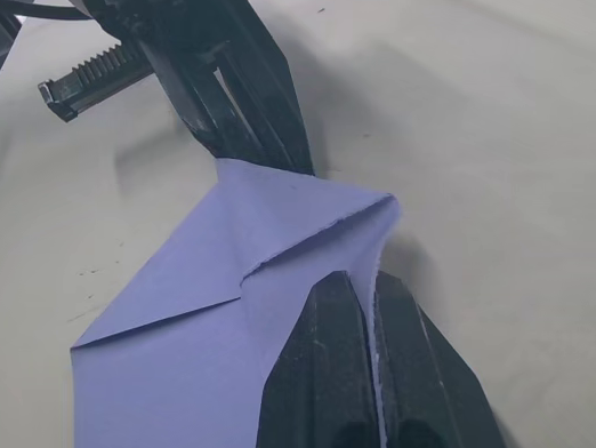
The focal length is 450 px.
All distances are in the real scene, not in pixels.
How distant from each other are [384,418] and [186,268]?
84mm

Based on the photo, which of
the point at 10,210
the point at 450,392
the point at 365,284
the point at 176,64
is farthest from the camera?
the point at 10,210

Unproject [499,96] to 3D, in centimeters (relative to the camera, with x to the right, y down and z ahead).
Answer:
(6.5, -4.1, 14.1)

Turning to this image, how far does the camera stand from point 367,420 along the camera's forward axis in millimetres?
58

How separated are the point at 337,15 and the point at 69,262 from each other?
158 mm

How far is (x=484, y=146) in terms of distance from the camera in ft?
0.420

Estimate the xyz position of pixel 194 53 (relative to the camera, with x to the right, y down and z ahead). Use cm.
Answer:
(-3.2, -5.3, 14.1)

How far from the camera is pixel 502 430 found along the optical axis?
0.080 m

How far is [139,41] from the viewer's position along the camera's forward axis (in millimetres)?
145

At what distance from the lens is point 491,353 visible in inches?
3.52

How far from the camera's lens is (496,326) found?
3.67 inches

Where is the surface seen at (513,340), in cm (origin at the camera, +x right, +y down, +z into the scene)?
(4.5, 2.4, 9.0)

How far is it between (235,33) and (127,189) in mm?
74

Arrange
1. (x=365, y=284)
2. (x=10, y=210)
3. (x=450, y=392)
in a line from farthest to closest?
1. (x=10, y=210)
2. (x=365, y=284)
3. (x=450, y=392)

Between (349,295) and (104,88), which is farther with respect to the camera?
(104,88)

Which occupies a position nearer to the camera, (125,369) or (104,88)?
(125,369)

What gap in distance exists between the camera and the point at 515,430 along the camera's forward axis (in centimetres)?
7.9

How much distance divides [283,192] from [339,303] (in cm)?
5.1

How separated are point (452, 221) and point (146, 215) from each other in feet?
0.340

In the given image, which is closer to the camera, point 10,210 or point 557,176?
point 557,176

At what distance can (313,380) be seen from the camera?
6.4 cm

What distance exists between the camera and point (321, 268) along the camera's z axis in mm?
110
